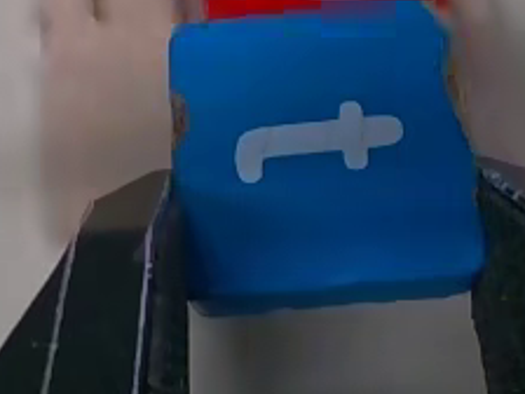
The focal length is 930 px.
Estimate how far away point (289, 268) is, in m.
0.090
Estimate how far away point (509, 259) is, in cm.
8.1
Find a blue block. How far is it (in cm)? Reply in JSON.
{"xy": [301, 219], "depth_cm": 9.2}
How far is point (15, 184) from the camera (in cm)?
11.4
